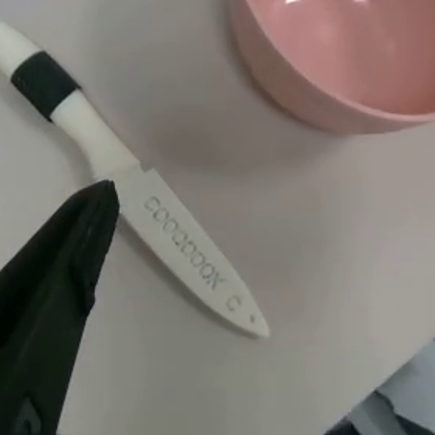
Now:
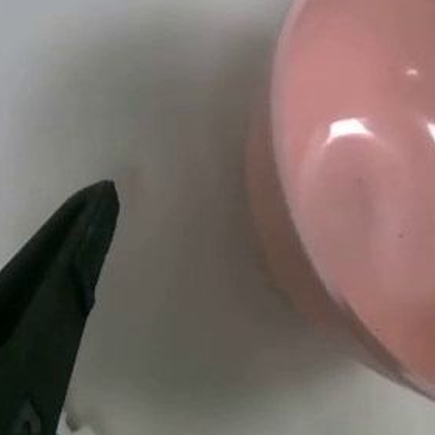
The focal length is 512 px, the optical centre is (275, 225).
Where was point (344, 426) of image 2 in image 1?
[313, 184]
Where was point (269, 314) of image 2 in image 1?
[256, 117]
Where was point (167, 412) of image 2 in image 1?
[198, 168]
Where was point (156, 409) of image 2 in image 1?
[191, 167]
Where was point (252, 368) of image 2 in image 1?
[249, 148]
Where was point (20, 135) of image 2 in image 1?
[91, 16]
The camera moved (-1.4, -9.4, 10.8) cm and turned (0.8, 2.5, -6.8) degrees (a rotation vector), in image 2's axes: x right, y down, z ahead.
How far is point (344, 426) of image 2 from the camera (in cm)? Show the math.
Match in image 1: (313, 184)
Lens distortion: small
With the camera's turn undone = (313, 184) rotated by (-0.8, -2.5, 6.8) degrees = (295, 195)
Shift in y = 195 - 426 = -231 px
Pixels from centre = 195 - 225 = -30 px
Depth = (focal length × move down - pixels from centre × move ahead) / shift = (512 × (-9.4) - (-30) × 10.8) / (-231) = (-4812.8 - (-324)) / (-231) = -4488.8 / (-231) = 19.4 cm
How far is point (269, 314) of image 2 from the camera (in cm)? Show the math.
Match in image 1: (256, 117)
Lens distortion: small
With the camera's turn undone = (256, 117) rotated by (-0.8, -2.5, 6.8) degrees = (246, 121)
Shift in y = 121 - 314 = -193 px
Pixels from centre = 121 - 225 = -104 px
Depth = (focal length × move down - pixels from centre × move ahead) / shift = (512 × (-9.4) - (-104) × 10.8) / (-193) = (-4812.8 - (-1123.2)) / (-193) = -3689.6 / (-193) = 19.1 cm
